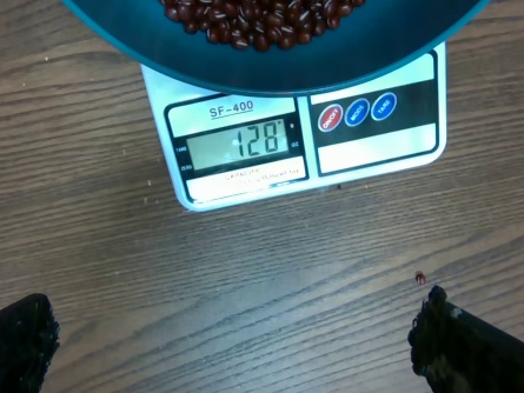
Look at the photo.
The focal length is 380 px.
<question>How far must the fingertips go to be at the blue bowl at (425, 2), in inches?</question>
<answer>5.0 inches</answer>
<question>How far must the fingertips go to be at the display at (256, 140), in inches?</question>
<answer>4.9 inches</answer>
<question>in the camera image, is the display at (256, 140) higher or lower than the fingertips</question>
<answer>higher</answer>
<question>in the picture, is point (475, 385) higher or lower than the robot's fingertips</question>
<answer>lower</answer>
